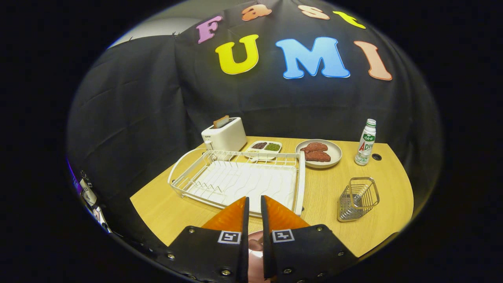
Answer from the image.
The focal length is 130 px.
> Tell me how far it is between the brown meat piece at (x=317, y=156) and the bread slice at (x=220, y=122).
46.2 centimeters
